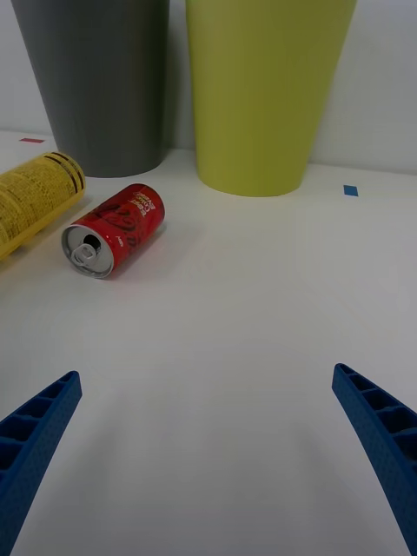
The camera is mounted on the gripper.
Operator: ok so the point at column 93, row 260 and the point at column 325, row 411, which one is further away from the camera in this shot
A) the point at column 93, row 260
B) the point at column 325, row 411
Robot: A
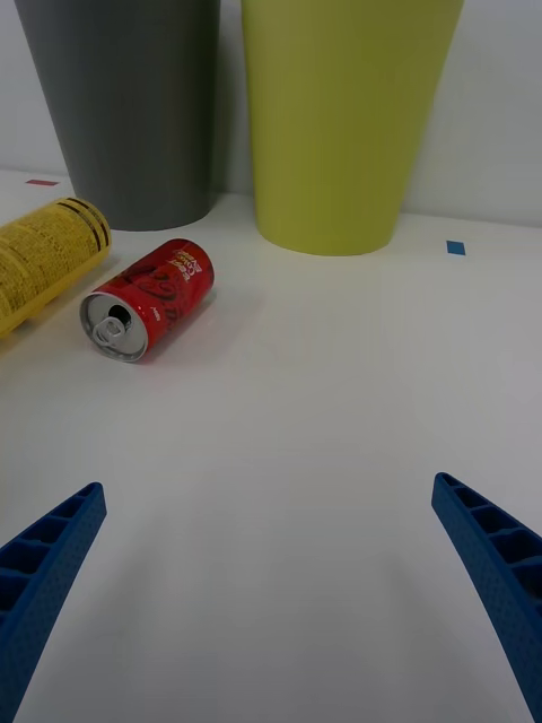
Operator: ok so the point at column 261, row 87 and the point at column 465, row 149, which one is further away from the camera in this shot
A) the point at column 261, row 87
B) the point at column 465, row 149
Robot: B
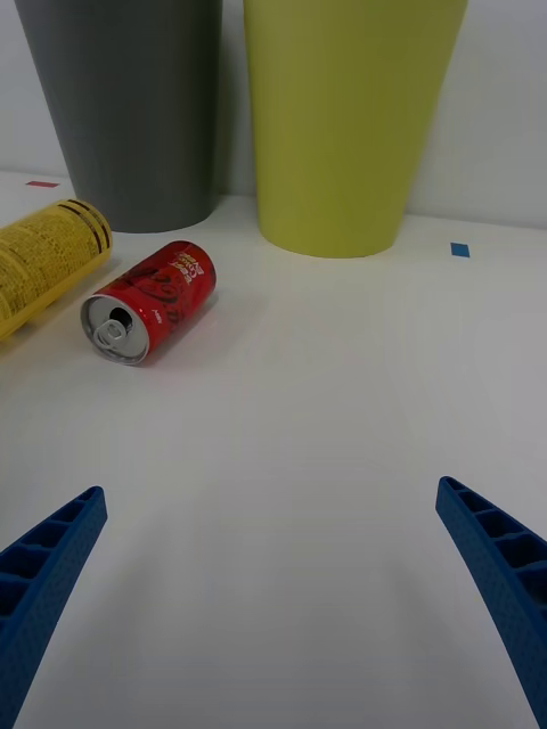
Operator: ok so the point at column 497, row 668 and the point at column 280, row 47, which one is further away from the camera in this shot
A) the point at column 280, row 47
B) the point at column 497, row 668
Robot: A
